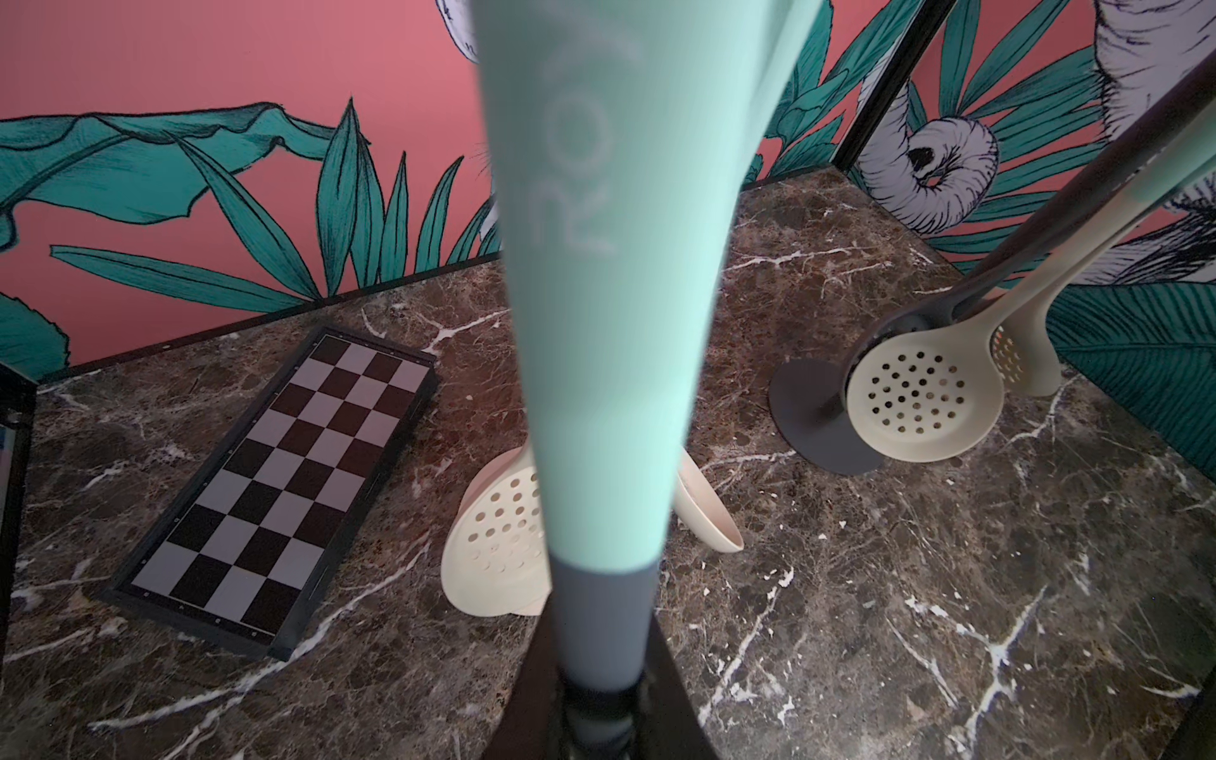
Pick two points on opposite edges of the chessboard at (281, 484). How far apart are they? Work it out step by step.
Physical size ≈ 13.1 cm
Endpoints: (217, 450), (358, 527)
Apparent size = √((358 − 217)² + (527 − 450)²) = 161 px
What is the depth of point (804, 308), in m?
0.582
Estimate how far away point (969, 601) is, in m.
0.397
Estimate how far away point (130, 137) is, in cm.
33.4
